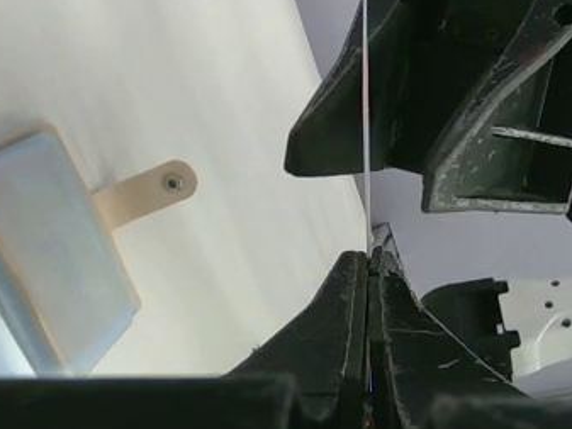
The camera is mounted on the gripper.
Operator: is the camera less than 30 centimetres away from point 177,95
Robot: No.
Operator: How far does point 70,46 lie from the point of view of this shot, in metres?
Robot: 0.363 metres.
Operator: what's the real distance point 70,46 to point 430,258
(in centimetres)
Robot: 61.2 centimetres.
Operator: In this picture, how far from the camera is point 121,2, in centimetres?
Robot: 41.8 centimetres.
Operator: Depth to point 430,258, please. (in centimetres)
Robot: 87.1 centimetres.
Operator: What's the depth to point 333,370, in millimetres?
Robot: 83 millimetres.
